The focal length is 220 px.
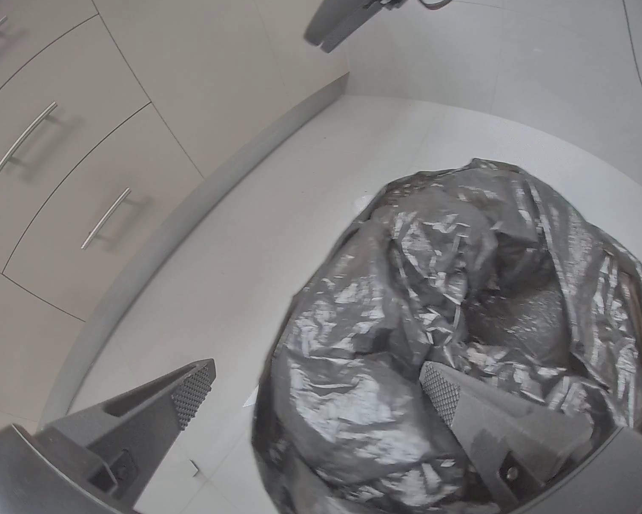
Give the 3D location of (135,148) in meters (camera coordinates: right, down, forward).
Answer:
(-0.369, -0.218, 0.327)

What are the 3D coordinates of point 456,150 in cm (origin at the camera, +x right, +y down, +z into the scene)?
(39.2, -30.6, 54.1)

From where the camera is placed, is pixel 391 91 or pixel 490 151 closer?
pixel 490 151

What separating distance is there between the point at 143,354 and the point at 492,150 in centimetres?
106.8

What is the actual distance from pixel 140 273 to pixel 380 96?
1109mm

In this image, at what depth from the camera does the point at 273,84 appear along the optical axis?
1.748ft

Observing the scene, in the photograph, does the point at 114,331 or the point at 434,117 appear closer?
the point at 114,331

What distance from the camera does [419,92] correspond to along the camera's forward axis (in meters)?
0.720

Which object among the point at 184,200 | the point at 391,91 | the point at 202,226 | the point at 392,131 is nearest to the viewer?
the point at 184,200

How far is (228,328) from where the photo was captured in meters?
0.389

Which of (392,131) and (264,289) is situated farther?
(392,131)

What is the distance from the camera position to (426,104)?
28.69 inches

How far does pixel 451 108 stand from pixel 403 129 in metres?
0.292

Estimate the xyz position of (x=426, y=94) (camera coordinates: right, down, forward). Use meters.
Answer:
(0.428, -0.649, 0.713)

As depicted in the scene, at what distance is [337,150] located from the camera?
2.079 ft

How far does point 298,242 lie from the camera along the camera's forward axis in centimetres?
46.8

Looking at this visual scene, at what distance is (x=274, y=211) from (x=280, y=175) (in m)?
0.147

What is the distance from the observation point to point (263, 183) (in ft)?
2.003

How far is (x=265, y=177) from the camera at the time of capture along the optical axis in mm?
626

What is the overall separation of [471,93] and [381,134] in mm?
421

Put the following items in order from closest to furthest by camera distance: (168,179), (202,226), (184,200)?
(168,179) < (184,200) < (202,226)

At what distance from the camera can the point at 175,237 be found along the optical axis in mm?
533

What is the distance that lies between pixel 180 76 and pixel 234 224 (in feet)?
1.225
